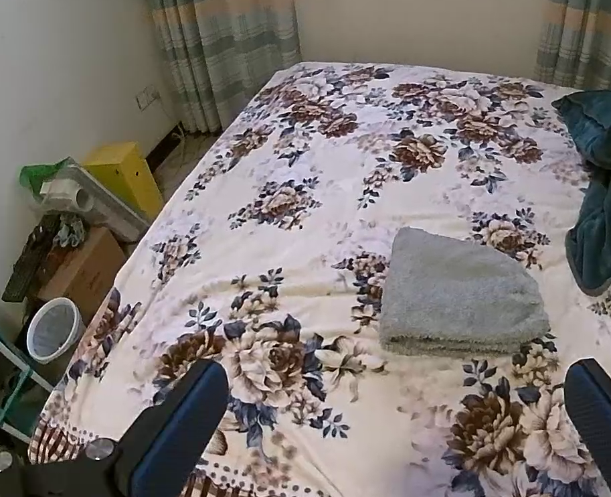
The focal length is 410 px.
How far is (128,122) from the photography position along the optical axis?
6.358ft

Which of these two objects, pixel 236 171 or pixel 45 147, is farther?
pixel 45 147

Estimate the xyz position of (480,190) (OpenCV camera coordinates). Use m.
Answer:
(0.442, -0.149, 0.969)

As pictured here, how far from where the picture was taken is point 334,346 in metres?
0.760

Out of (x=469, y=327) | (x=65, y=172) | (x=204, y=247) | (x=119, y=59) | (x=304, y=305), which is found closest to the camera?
(x=469, y=327)

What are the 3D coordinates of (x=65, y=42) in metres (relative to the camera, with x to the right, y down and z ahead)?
(-1.102, -0.852, 1.404)

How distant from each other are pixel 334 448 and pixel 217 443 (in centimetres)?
20.9

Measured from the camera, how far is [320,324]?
0.796 meters

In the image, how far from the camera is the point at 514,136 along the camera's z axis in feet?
3.594

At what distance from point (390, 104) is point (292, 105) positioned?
0.346 metres

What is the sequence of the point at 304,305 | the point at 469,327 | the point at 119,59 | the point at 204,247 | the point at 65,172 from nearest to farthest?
the point at 469,327 → the point at 304,305 → the point at 204,247 → the point at 65,172 → the point at 119,59

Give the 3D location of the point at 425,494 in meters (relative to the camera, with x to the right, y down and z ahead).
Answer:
(0.169, 0.393, 0.547)

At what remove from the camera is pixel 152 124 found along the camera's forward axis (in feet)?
6.896

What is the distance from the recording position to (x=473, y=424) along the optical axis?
61.2 cm

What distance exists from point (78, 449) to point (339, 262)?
71.9 centimetres

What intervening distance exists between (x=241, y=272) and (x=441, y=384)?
1.602 feet

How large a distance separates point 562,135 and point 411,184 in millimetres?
555

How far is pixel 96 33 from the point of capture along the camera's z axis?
155.1 centimetres

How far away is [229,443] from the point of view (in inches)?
26.10

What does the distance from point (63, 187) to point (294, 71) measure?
103.2 centimetres

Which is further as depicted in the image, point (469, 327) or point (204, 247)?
point (204, 247)

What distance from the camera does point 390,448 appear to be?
24.15 inches

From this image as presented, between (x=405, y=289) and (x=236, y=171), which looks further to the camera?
(x=236, y=171)
